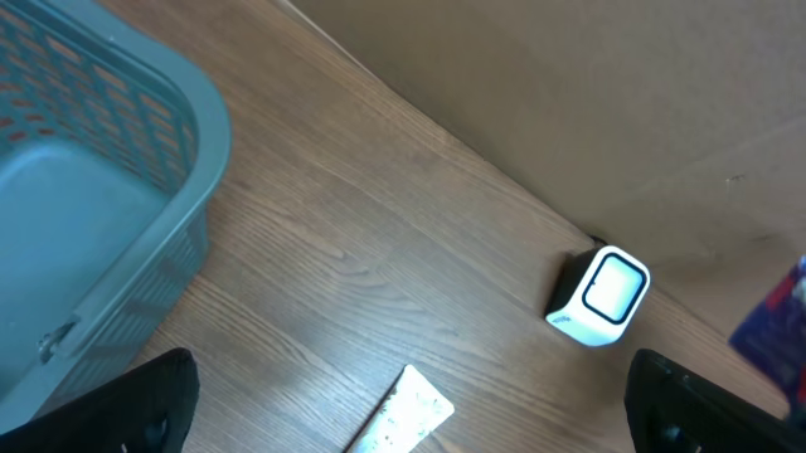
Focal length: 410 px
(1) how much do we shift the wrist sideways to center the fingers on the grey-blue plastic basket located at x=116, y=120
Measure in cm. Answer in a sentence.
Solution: Lining my fingers up with the grey-blue plastic basket located at x=116, y=120 takes a sideways move of 24.8 centimetres to the left.
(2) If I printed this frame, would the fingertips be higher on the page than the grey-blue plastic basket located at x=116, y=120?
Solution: No.
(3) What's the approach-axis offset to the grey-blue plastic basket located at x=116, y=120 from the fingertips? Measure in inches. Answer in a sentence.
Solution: The forward offset of the grey-blue plastic basket located at x=116, y=120 from the gripper's fingertips along the gripper's axis is 11.1 inches.
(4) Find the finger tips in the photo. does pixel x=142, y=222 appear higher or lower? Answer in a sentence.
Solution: In the photo, pixel x=142, y=222 appears higher than the finger tips.
